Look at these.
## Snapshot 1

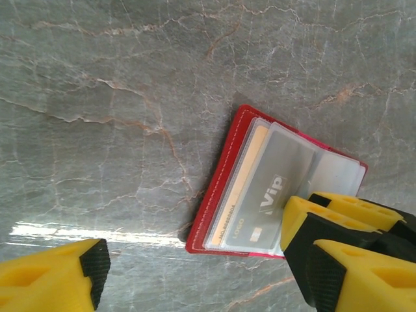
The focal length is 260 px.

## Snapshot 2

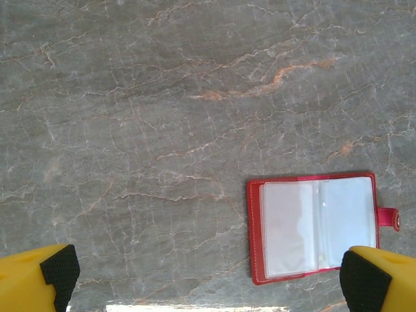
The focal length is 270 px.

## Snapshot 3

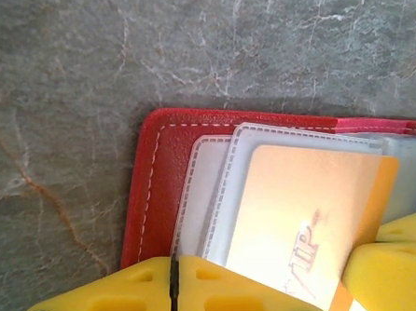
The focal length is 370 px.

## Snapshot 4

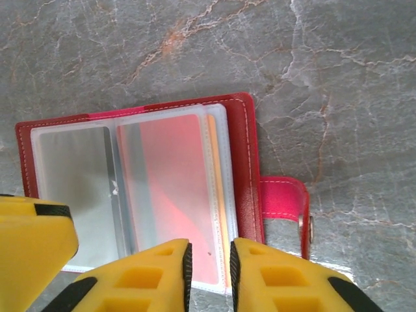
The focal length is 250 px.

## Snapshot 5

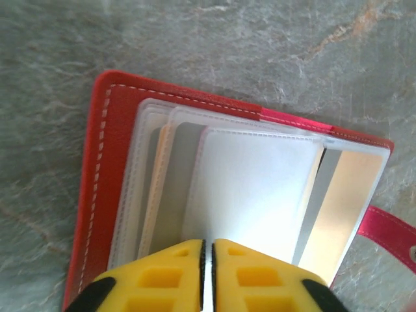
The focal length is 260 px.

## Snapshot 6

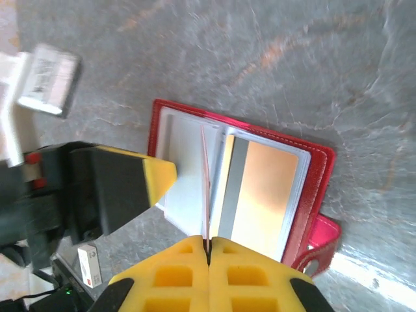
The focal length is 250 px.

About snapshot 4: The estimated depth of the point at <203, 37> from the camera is 129 millimetres.
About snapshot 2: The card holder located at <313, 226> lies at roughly 284 millimetres from the camera.
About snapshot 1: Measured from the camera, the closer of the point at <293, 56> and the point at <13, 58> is the point at <13, 58>.
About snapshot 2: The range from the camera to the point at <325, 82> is 307 millimetres.
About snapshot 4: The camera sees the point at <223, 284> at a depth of 130 millimetres.
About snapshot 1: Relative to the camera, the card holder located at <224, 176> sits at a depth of 166 millimetres.
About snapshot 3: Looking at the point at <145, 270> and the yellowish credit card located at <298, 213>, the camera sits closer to the point at <145, 270>.
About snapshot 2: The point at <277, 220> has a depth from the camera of 275 millimetres.
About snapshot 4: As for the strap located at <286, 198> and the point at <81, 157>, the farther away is the point at <81, 157>.
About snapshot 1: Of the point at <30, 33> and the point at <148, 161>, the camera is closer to the point at <30, 33>.
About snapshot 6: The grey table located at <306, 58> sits 149 millimetres from the camera.
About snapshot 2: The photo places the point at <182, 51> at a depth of 269 millimetres.
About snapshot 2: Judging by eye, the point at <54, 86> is 240 millimetres from the camera.
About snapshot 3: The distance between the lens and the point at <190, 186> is 88 millimetres.
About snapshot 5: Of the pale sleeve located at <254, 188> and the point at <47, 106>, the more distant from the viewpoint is the pale sleeve located at <254, 188>.
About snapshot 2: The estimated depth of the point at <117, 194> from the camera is 248 millimetres.
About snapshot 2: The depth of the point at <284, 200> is 278 millimetres.
